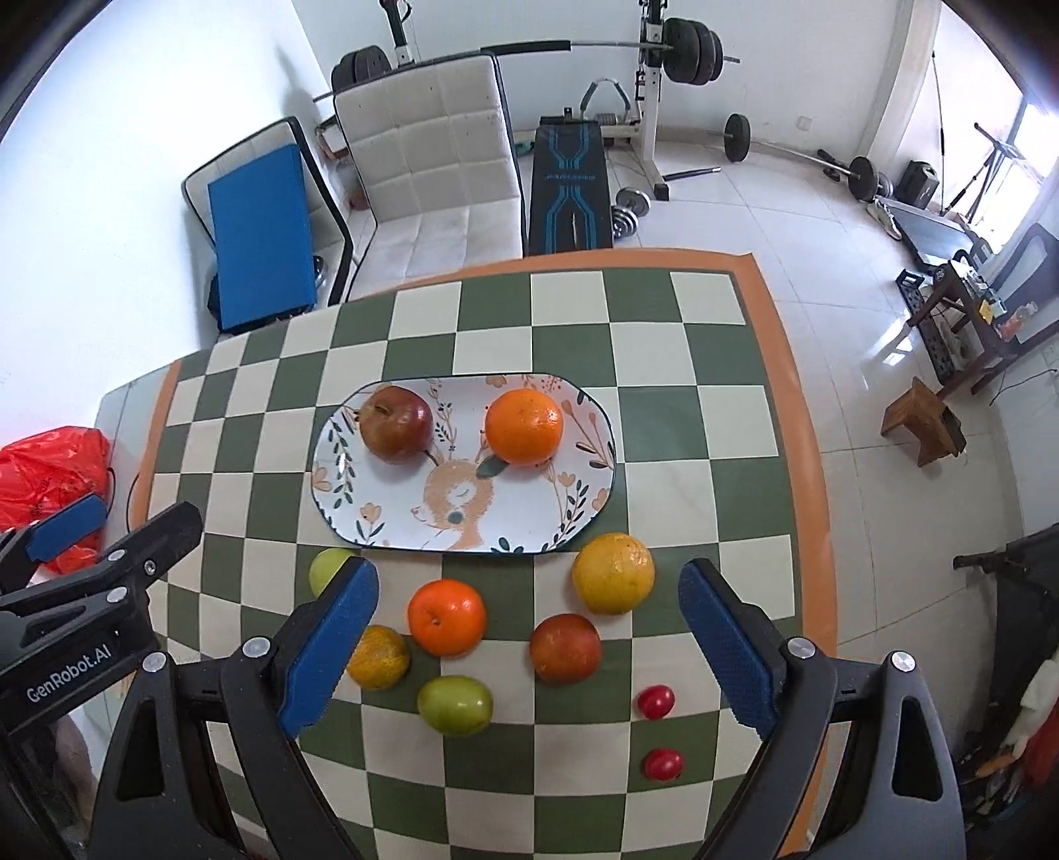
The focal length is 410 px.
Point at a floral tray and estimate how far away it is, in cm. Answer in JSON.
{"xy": [450, 500], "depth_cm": 34.8}
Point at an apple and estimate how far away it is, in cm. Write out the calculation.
Pixel: (395, 419)
Opposite edges: (363, 440), (429, 407)
Size in the image = √((429 - 363)² + (440 - 407)²) = 74 px
Physical size ≈ 6.2 cm
Distance = focal length · physical size / size in the image = 410 · 6.2 / 74 = 34.4 cm
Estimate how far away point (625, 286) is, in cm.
41.3
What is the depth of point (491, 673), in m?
0.302
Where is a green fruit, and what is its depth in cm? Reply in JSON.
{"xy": [454, 706], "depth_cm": 25.5}
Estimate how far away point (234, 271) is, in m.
0.768
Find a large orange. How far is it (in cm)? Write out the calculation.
Pixel: (523, 419)
Opposite edges: (484, 427), (562, 427)
Size in the image = 562 - 484 = 78 px
Physical size ≈ 6.1 cm
Distance = focal length · physical size / size in the image = 410 · 6.1 / 78 = 32.1 cm
